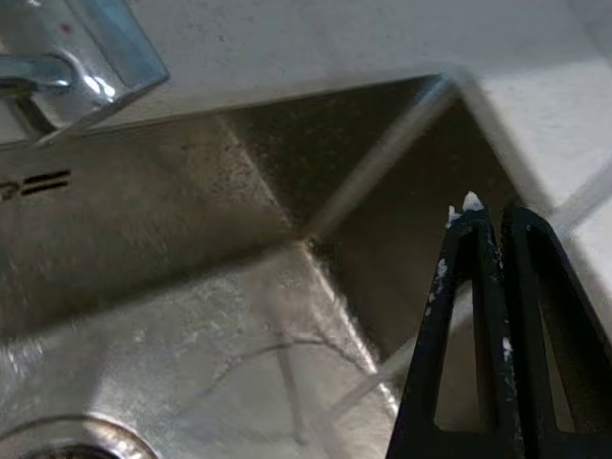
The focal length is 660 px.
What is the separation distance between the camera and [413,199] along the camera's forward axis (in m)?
0.45

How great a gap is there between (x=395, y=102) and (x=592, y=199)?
143 millimetres

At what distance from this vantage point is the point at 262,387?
1.609ft

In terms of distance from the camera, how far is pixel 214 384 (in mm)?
478

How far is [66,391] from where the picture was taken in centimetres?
43.8

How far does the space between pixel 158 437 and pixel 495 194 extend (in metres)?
0.27

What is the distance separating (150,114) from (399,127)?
0.18m

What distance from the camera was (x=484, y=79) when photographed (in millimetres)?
416

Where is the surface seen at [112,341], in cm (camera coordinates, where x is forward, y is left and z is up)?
(46.2, 12.2, -7.4)

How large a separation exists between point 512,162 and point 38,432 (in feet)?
1.06

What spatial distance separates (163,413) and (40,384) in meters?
0.07

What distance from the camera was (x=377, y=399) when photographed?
51.2cm

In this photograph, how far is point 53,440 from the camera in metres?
0.42

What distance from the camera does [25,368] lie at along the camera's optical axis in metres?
0.43

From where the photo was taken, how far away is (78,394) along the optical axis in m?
0.44

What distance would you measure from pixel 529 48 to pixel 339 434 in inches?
12.24

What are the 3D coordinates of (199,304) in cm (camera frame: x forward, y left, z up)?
(49.8, 7.3, -5.4)

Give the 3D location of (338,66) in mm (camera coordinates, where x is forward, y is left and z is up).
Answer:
(383, -20, 92)
